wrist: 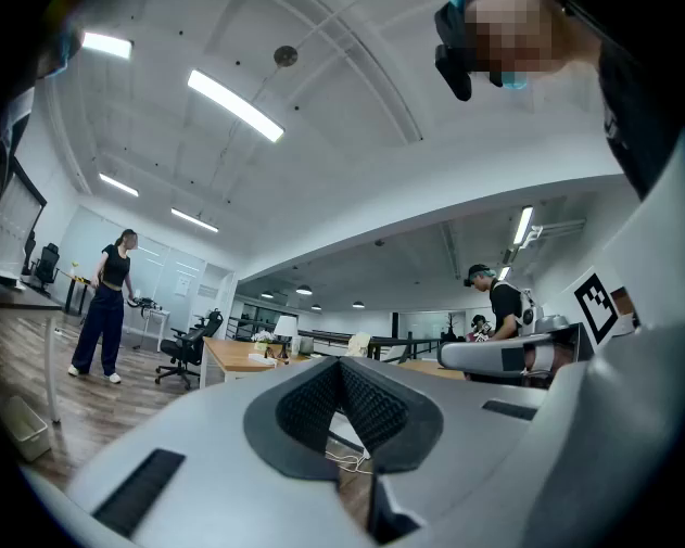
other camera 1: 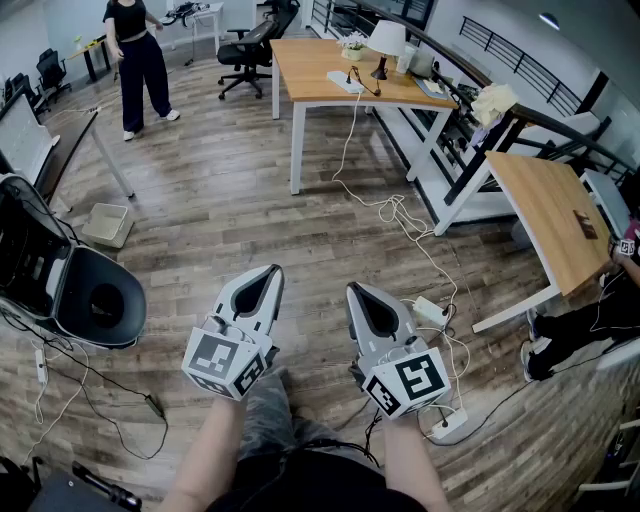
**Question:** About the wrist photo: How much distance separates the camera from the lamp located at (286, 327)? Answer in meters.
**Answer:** 1.26m

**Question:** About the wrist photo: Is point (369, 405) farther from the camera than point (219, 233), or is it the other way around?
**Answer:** Point (219, 233)

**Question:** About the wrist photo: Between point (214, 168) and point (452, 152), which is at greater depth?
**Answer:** Point (214, 168)

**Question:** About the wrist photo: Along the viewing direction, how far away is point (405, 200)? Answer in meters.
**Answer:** 1.61m

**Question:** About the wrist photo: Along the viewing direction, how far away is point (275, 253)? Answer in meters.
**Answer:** 3.32m

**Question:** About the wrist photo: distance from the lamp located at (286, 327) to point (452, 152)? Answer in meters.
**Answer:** 2.48m

